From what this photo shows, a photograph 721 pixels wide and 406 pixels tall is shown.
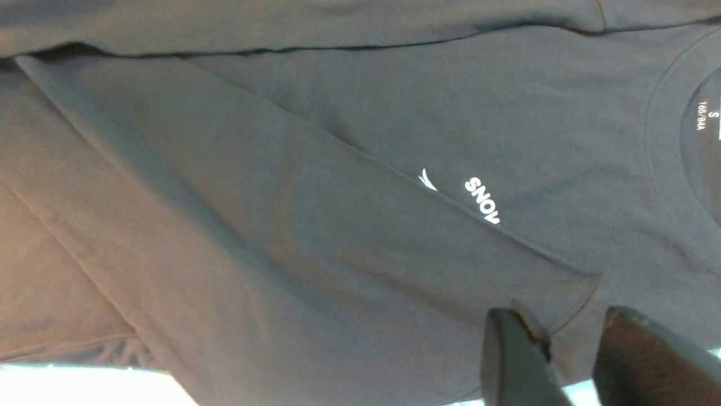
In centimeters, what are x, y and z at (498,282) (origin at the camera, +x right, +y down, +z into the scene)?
(8.4, 4.4, 30.7)

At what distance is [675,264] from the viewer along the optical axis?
0.995 ft

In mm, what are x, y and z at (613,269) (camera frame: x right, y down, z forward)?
(151, 36, 305)

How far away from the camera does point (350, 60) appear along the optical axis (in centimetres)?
33.4

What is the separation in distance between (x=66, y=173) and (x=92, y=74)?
68 mm

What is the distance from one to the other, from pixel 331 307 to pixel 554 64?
20.9 cm

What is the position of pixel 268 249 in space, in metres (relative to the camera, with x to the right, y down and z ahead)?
(-0.055, 0.025, 0.314)

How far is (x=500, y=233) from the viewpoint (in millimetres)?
311

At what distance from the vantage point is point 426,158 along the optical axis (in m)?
0.321

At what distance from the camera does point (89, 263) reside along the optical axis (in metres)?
0.316

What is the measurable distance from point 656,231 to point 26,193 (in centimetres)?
39.0

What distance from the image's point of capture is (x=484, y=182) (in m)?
0.317

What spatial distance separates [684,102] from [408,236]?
0.638 feet

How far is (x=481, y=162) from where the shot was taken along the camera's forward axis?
0.319 m

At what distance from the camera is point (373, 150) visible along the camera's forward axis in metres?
0.323

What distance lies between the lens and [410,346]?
300 millimetres

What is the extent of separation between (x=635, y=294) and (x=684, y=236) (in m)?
0.047

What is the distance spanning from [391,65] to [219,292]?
18.0cm
